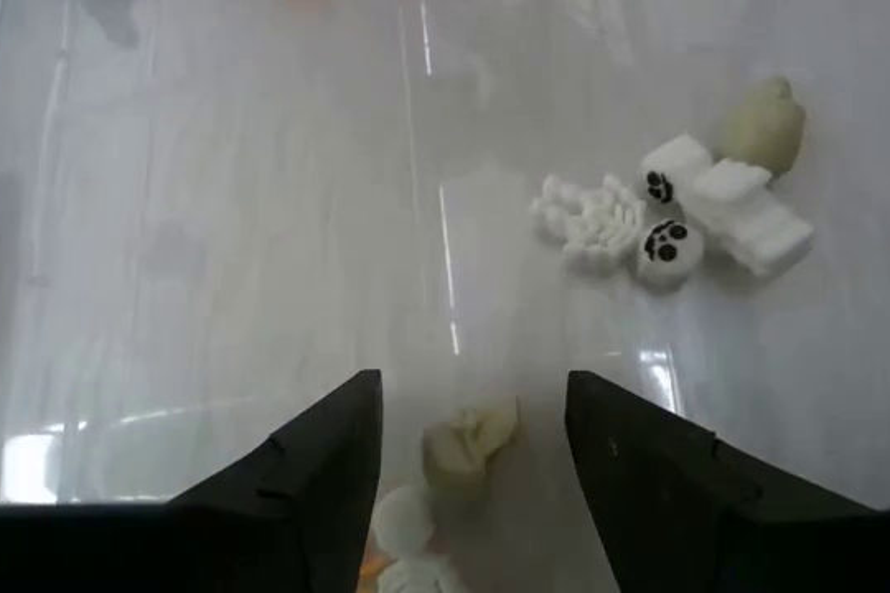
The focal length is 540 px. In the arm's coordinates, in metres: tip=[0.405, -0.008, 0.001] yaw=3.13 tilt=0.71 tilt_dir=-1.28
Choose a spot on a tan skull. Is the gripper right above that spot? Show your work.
Tan skull: pixel (470, 445)
Where the gripper would land: (480, 397)
Error right in the image ≈ -0.002 m
Error up in the image ≈ -0.010 m
Image right, in the arm's axes = (cos(yaw), sin(yaw)) = (cos(3.13), sin(3.13)) = (-1.000, 0.012)
Image up, in the arm's axes = (-sin(yaw), cos(yaw)) = (-0.012, -1.000)
Move = error right × image right + error up × image up = -0.002 × (-1.000, 0.012) + (-0.010) × (-0.012, -1.000) = (0.002, 0.010) m
Target = tip + move = (0.405, -0.008) + (0.002, 0.010) = (0.407, 0.002) m
Distance to move = √(0.002² + 0.010²) = 0.010 m
Lined up (within 0.02 m)? 0.010 < 0.02, so yes
